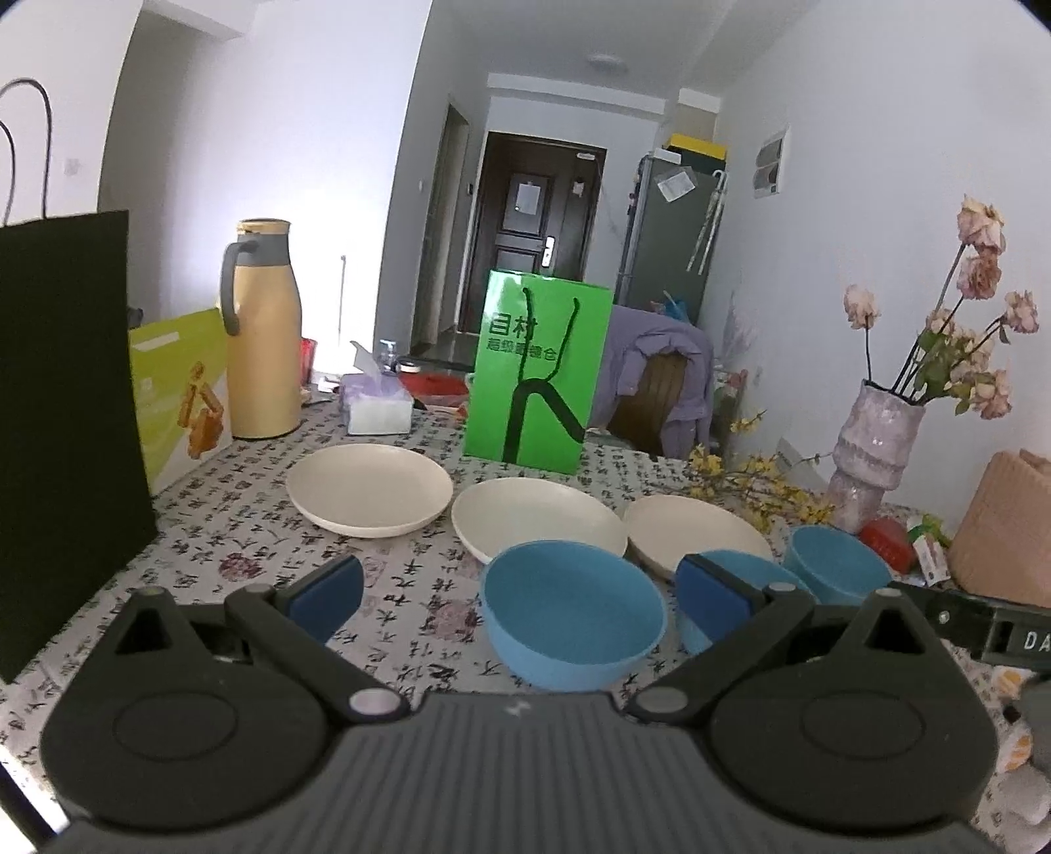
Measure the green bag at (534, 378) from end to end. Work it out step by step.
True span ≈ 28.4 cm
Endpoints: (519, 464), (553, 278)
Span in the image = √((553 − 519)² + (464 − 278)²) = 189 px
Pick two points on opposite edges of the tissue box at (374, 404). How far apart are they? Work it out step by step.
True span ≈ 11.9 cm
Endpoints: (339, 404), (412, 404)
Span in the image = 412 − 339 = 73 px
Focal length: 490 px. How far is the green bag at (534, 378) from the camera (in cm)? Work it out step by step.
Depth = focal length × true span ÷ span in the image = 490 × 28.4 ÷ 189 = 73.6 cm
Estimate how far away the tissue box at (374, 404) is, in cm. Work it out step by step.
Depth = focal length × true span ÷ span in the image = 490 × 11.9 ÷ 73 = 79.9 cm
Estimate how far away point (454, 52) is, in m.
2.828
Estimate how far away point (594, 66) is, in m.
3.398
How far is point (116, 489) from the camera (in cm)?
35.5
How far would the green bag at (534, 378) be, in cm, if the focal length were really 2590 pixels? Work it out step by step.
Depth = focal length × true span ÷ span in the image = 2590 × 28.4 ÷ 189 = 389.2 cm
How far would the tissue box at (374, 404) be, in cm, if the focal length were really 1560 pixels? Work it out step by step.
Depth = focal length × true span ÷ span in the image = 1560 × 11.9 ÷ 73 = 254.3 cm
